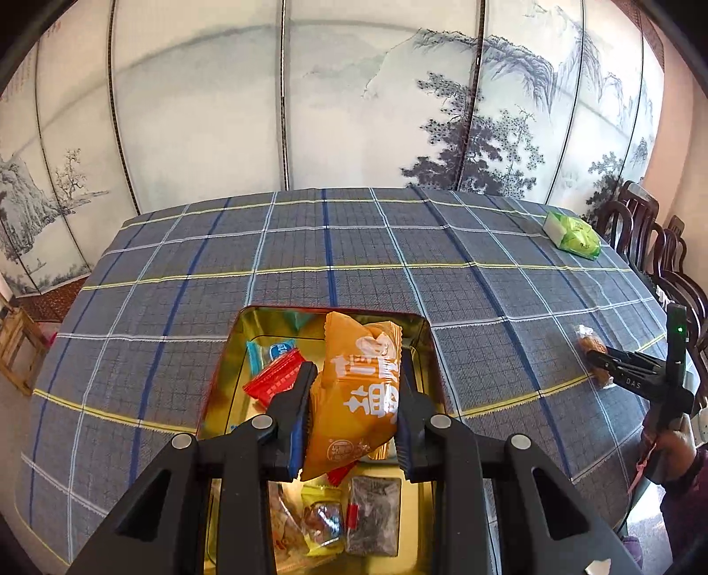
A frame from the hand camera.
Which is more close to camera, the surface at (238, 240) or the surface at (299, 74)? The surface at (238, 240)
What's the depth of the surface at (508, 301) in this frame? About 33.7 centimetres
distance camera the surface at (392, 496) About 15.3 centimetres
